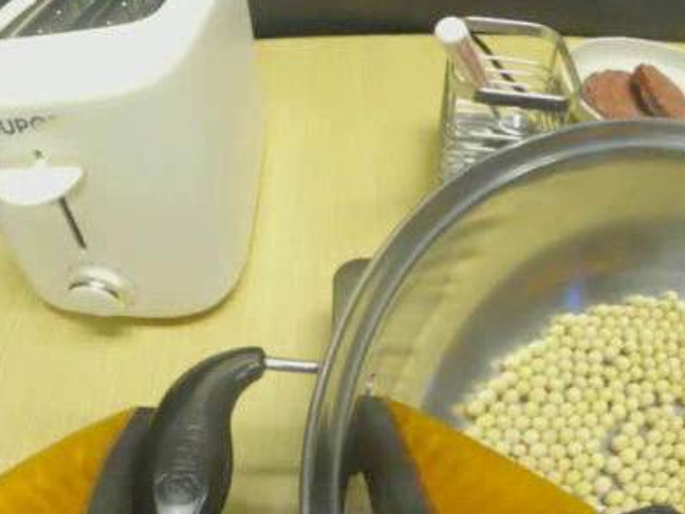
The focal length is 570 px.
Q1. How far does the wood-grain desk located at (333, 111) lie from the point of view of this shot?
A1. 389 millimeters

Q2. How long would a straight line from the spot at pixel (205, 379) to the spot at pixel (538, 211) be?
A2. 140 millimeters

Q3. Nearer to camera: the spot at pixel (177, 425), or the pot located at (652, 269)?
A3. the spot at pixel (177, 425)

Q4. what depth is the spot at pixel (624, 216) at
A4. 225 millimeters

